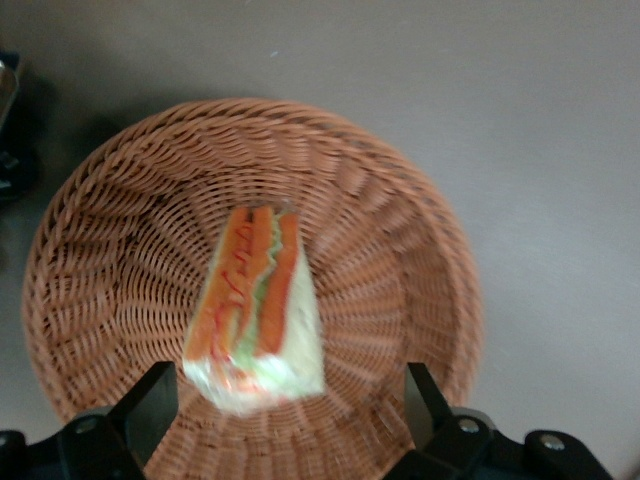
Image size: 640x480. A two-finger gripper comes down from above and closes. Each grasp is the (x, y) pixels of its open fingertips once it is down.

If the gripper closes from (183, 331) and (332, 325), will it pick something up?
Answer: Yes

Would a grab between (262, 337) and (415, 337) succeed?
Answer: No

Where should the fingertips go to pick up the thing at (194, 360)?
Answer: [[174, 311], [333, 306]]

